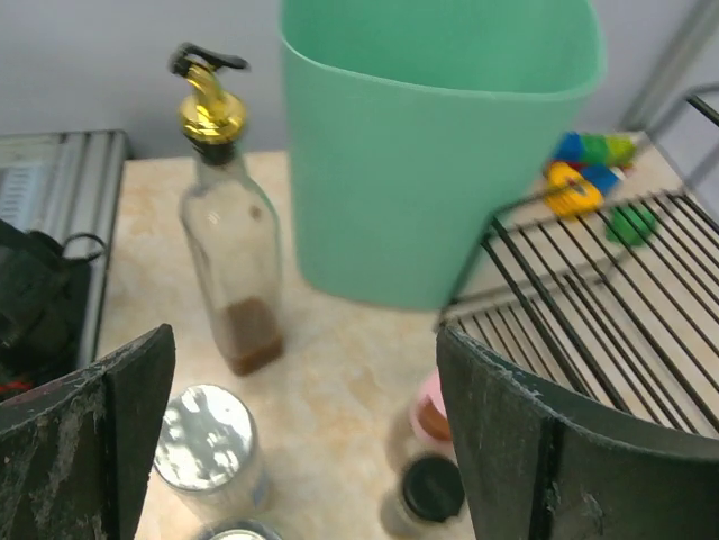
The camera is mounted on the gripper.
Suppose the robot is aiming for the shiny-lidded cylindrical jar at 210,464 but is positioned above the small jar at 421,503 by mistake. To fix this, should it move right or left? left
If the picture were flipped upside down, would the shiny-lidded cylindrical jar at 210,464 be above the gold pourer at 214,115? yes
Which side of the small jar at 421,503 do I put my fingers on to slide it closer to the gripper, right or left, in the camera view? right
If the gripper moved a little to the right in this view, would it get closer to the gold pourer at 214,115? no
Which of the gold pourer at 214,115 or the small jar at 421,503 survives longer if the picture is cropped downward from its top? the small jar
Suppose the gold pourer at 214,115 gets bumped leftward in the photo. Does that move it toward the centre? no
